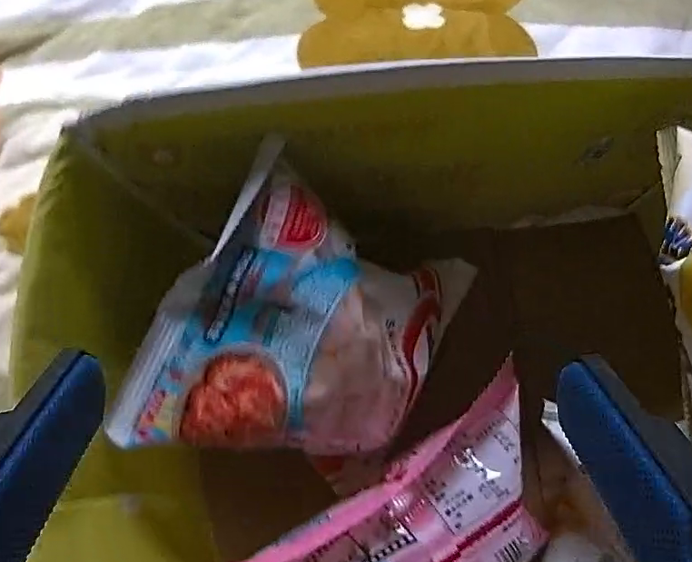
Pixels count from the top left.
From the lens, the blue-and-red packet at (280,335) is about 7.0 inches away.
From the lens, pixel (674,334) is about 10.5 inches away.
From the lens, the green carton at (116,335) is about 7.5 inches away.
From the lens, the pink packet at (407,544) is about 6.9 inches away.
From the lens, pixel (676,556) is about 2.6 inches away.
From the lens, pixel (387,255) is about 10.7 inches away.
